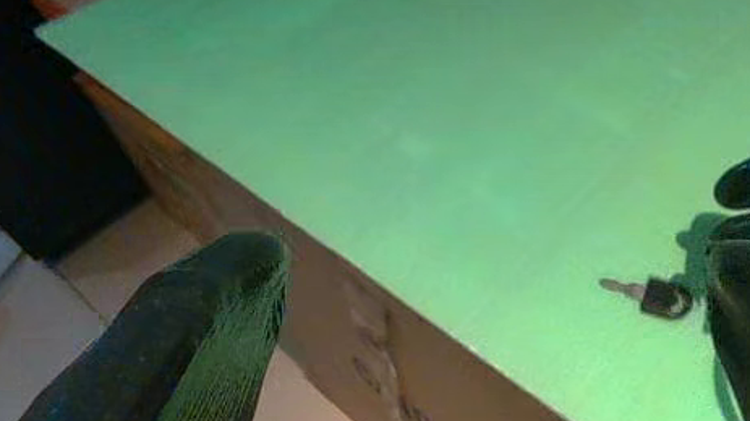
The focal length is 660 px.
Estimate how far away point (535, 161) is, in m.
0.378
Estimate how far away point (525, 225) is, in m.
0.348
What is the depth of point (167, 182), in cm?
89.3
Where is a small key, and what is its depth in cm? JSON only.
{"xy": [664, 298], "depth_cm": 31.0}
